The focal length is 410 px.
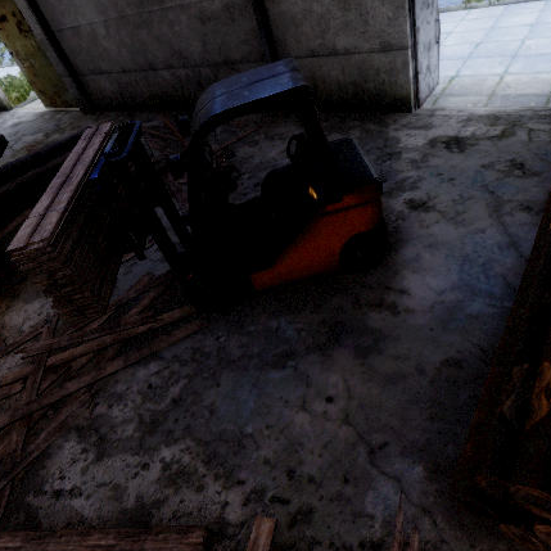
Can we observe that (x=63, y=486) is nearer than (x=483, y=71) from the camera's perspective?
Yes

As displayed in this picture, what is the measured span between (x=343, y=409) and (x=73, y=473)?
109 inches

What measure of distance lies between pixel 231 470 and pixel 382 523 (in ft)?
4.51

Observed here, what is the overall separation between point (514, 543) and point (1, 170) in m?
8.85

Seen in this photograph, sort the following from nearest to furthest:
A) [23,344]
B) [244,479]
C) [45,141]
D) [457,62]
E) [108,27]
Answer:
1. [244,479]
2. [23,344]
3. [457,62]
4. [108,27]
5. [45,141]

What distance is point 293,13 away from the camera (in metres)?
7.82

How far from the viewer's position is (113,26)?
35.5 feet

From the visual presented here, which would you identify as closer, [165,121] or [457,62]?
[457,62]

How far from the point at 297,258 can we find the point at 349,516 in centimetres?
265

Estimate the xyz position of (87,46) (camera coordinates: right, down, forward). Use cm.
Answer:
(-540, -664, 1200)

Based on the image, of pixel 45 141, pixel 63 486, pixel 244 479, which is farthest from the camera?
pixel 45 141

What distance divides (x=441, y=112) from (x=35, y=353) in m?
7.77

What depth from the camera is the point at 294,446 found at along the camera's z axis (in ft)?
12.5

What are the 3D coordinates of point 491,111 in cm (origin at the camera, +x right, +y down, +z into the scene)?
(388, -294, 711)

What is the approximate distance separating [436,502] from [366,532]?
1.89 ft

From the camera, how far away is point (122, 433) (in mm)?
4440

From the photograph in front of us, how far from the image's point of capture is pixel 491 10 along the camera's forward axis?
1129cm

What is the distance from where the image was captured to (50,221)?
377cm

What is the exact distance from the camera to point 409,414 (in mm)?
3697

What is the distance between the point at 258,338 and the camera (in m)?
4.84

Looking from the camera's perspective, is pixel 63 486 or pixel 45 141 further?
pixel 45 141

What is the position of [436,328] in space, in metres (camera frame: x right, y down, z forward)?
(1.70, 0.55, 4.25)

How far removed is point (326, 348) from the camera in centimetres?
446
